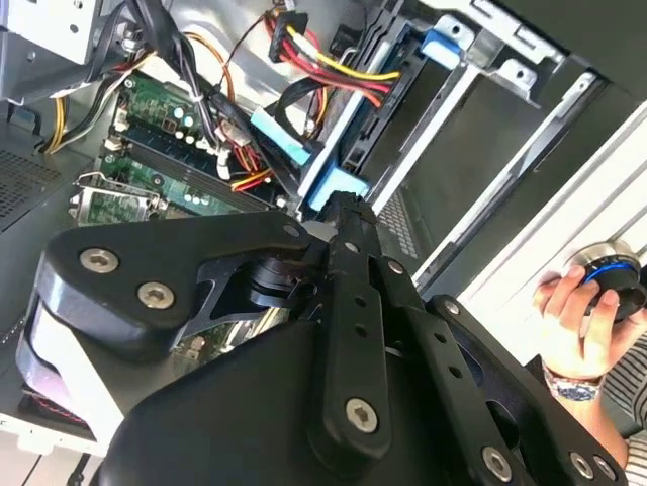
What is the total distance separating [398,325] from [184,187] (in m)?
0.308

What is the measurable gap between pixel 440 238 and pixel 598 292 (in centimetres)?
23.4

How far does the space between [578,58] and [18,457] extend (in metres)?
1.603

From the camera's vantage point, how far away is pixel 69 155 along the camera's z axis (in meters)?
0.349

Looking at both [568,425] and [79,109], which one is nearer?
[568,425]

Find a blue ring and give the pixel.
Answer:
(613, 278)

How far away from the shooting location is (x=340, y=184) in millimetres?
208

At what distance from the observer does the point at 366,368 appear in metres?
0.072

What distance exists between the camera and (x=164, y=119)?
12.76 inches

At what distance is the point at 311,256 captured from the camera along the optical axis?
0.115 metres

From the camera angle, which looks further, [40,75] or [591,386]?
[591,386]

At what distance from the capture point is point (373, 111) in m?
0.193

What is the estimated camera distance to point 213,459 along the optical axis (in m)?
0.054

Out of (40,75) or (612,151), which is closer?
(40,75)

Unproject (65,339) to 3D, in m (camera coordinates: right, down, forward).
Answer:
(-0.043, 0.017, 0.067)

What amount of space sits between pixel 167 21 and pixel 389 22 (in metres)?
0.117

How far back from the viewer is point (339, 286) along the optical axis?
0.092 metres

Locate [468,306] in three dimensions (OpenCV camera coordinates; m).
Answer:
(0.169, 0.075, 0.459)
